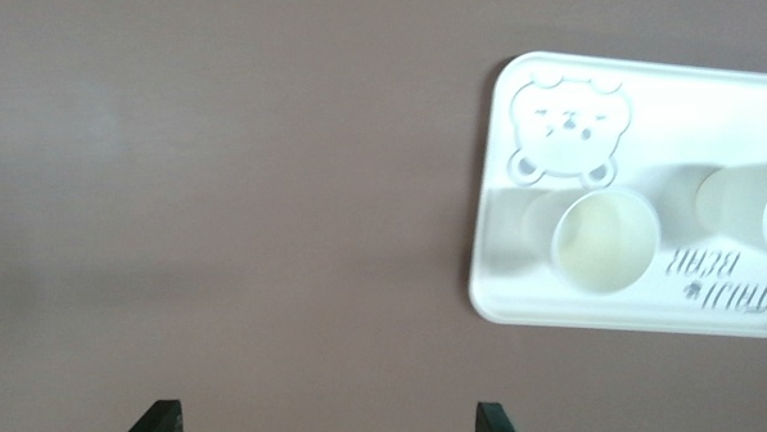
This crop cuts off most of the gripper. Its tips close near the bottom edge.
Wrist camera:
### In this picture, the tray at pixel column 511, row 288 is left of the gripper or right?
right

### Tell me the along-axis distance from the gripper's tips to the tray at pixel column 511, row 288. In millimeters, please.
267

